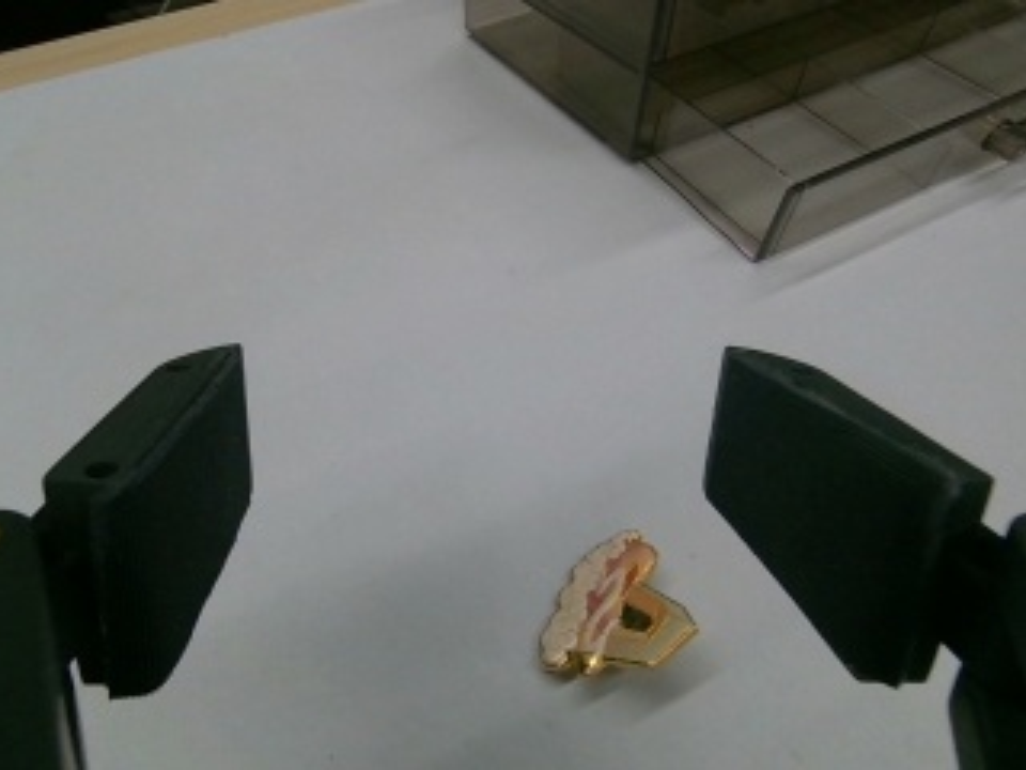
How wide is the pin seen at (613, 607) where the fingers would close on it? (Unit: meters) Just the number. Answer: 0.028
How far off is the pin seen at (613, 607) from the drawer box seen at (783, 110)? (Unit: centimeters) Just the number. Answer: 22.7
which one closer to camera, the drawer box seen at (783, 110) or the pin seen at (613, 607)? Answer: pin
